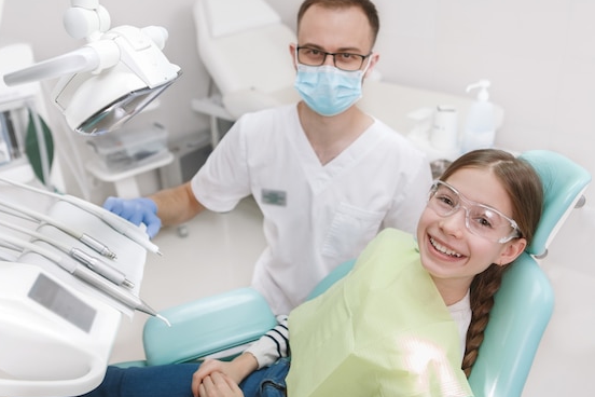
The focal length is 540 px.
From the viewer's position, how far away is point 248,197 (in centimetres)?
302

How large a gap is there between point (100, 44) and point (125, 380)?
0.79m

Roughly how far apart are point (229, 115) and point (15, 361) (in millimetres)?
2089

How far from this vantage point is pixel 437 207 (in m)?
1.12

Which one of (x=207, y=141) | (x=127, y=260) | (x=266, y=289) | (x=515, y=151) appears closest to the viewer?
(x=127, y=260)

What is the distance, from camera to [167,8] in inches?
107

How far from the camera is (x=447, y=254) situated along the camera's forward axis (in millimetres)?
1092

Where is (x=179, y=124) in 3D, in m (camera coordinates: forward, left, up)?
(2.99, 0.66, 0.41)

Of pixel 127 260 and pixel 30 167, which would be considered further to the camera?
pixel 30 167

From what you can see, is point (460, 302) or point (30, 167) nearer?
point (460, 302)

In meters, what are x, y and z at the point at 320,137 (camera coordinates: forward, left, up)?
(1.54, -0.07, 0.17)

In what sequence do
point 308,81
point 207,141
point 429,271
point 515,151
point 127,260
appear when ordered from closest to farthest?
point 127,260, point 429,271, point 308,81, point 515,151, point 207,141

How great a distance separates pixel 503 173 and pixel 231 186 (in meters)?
0.86

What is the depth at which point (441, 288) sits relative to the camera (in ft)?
3.78

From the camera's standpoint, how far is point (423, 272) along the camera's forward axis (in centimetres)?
118

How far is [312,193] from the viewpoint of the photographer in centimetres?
155

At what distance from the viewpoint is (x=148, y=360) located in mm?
1318

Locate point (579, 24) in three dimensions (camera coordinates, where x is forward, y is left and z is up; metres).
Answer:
(2.00, -1.04, 0.64)

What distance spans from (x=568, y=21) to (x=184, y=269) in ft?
6.22

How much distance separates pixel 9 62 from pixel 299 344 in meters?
1.24

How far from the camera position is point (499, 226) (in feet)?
3.43

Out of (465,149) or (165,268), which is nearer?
(465,149)

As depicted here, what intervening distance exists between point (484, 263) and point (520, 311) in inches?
4.2
